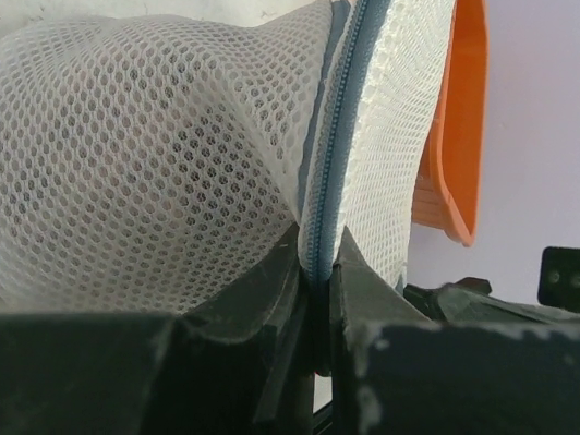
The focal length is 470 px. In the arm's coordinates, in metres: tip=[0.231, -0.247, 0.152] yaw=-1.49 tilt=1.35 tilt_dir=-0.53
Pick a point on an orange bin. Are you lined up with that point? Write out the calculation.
Orange bin: pixel (445, 200)
Where the gripper would land if lowered straight down: (26, 220)
Error right in the image ≈ 0.358 m
Error up in the image ≈ 0.009 m
Image right, in the arm's axes = (cos(yaw), sin(yaw)) = (cos(-1.49), sin(-1.49)) = (0.081, -0.997)
Image up, in the arm's axes = (-sin(yaw), cos(yaw)) = (0.997, 0.081)
Move = error right × image right + error up × image up = 0.358 × (0.081, -0.997) + 0.009 × (0.997, 0.081) = (0.038, -0.356) m
Target = tip + move = (0.231, -0.247) + (0.038, -0.356) = (0.269, -0.603) m
Distance to move = √(0.038² + (-0.356)²) = 0.358 m
Lined up (within 0.02 m)? 0.358 ≥ 0.02, so no
